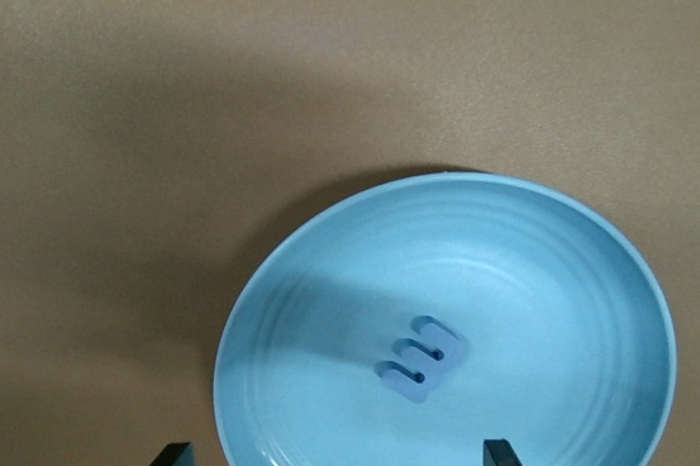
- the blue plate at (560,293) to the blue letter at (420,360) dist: 7 centimetres
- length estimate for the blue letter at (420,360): 4 centimetres
